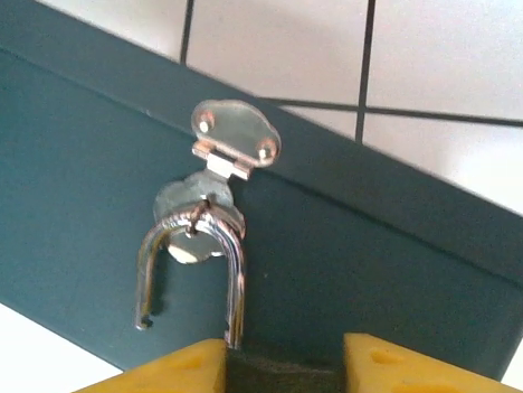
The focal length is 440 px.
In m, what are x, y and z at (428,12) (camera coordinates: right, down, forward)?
(0.090, -0.099, 0.233)

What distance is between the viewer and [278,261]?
4.26 inches

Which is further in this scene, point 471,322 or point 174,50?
point 174,50

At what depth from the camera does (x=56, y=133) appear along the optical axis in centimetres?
11.3

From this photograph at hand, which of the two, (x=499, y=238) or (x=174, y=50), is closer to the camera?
(x=499, y=238)

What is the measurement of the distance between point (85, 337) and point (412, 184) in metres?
0.090

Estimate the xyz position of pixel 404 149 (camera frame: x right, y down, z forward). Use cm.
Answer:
(7.5, -2.5, 22.9)

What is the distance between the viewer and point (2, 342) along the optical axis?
0.243m

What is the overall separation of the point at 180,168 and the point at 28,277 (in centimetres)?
4.8

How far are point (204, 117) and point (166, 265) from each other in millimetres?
38

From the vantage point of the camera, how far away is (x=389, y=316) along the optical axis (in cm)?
10.6

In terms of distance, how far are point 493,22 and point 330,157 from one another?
18.2 cm

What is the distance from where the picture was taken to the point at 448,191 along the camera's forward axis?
0.106 metres

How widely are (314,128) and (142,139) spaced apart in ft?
0.145

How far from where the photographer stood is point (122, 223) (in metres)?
0.114

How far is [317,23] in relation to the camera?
23.9cm

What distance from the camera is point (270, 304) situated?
0.356 feet

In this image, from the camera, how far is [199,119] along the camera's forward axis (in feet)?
0.363

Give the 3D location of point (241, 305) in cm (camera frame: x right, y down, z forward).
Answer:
(-0.5, 2.6, 10.8)

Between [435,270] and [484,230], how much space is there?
0.050ft

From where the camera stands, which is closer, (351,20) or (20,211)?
(20,211)
